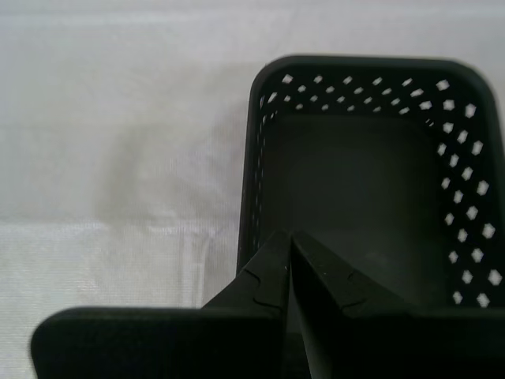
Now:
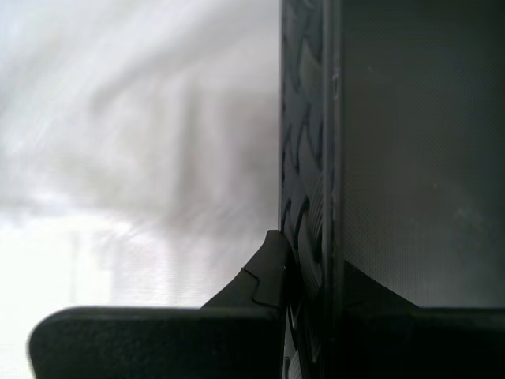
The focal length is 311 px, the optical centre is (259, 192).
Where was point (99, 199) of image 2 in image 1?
[200, 207]
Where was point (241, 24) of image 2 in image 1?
hidden
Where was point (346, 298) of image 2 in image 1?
on the gripper
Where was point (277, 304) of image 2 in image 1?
on the gripper
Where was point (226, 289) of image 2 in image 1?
on the gripper
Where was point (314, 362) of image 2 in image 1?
on the gripper
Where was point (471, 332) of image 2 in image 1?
on the gripper
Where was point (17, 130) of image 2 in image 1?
[145, 162]
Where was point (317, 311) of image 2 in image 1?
on the gripper
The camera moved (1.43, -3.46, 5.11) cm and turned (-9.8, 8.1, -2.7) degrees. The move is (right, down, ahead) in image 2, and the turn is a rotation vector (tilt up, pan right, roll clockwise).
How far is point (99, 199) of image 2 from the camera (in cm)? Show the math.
Match in image 1: (200, 207)
Lens distortion: small
Corrected for the turn = (200, 207) rotated by (9.8, -8.1, 2.7) degrees = (153, 149)
Parallax in x = 153 - 99 = 54 px
Pixels from centre = 153 - 259 = -106 px
Depth = (focal length * move right - pixels from centre * move ahead) / parallax = (311 * 1.43 - (-106) * 5.11) / 54 = (444.73 - (-541.66)) / 54 = 986.39 / 54 = 18.3 cm
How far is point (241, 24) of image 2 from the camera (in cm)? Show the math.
Match in image 1: hidden, so can't triangulate
Depth by eye ≈ 18.5 cm
